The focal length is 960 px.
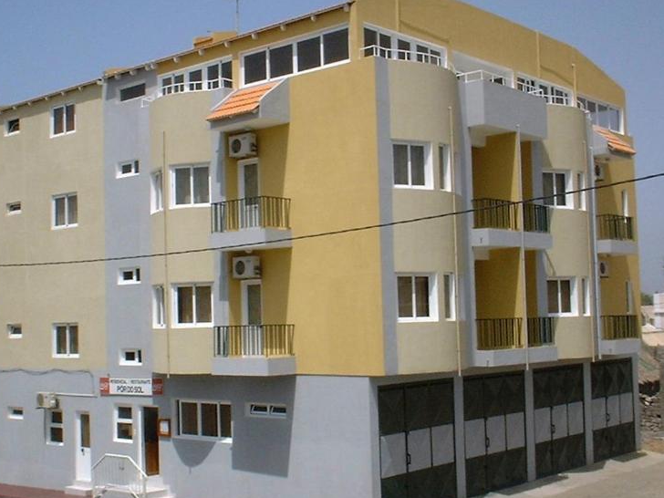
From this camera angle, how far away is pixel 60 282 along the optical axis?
2571 cm

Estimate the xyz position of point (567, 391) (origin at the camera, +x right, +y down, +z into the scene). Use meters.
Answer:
(6.02, 3.65, 24.87)

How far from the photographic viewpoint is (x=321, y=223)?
19.7 m

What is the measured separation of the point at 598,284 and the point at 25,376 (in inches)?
612

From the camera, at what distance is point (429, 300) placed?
770 inches

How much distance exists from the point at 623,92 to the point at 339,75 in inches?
519

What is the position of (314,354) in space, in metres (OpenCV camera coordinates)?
(-0.36, 2.15, 19.62)

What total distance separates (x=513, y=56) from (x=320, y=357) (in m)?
9.64

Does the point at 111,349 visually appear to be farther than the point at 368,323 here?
Yes

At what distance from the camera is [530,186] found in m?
22.4

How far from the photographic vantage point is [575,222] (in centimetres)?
2335

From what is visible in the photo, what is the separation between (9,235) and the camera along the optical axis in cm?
2736

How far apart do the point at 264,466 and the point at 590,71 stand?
15.0 meters

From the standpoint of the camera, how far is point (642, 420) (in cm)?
3346

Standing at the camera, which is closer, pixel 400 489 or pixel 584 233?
pixel 400 489

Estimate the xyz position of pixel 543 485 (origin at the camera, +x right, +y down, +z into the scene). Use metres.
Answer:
(4.90, 5.50, 22.60)

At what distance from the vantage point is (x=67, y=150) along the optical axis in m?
25.6

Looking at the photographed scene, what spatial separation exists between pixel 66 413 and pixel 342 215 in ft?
34.6

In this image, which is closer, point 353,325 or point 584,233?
point 353,325

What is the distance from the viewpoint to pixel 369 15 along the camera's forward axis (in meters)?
19.7

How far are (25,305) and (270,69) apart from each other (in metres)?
10.7
